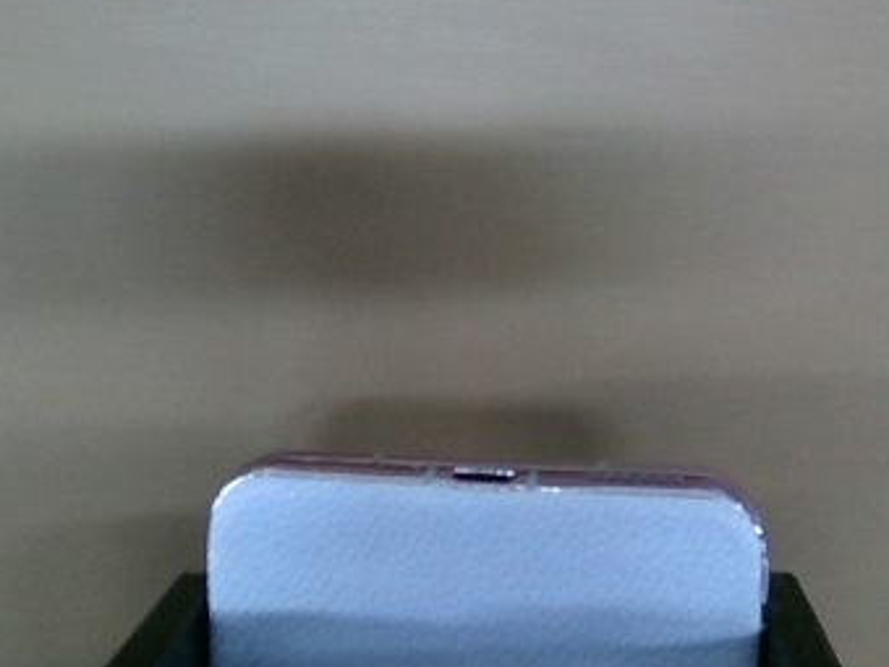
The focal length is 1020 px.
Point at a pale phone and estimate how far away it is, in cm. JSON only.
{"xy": [464, 652], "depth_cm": 12.9}
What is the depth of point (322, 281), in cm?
18.3
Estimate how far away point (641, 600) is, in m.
0.128
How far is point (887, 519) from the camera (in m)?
0.205
